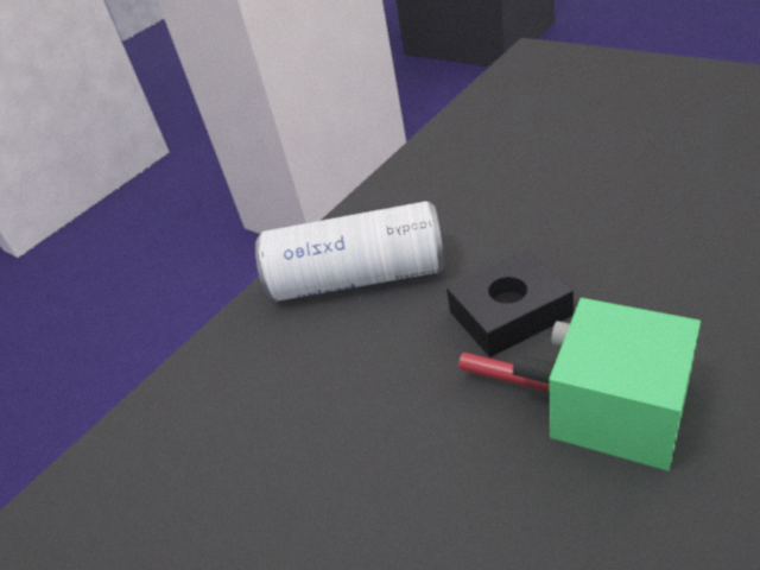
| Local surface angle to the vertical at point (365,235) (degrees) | 60° |
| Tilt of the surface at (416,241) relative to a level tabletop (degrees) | 54° |
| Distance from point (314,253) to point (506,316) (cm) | 14.4 cm |
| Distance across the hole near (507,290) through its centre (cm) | 2.6 cm |
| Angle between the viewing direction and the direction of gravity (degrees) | 49° |
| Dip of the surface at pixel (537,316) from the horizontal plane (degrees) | 89° |
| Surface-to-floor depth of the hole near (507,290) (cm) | 1.4 cm |
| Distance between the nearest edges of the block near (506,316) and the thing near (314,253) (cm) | 2.6 cm |
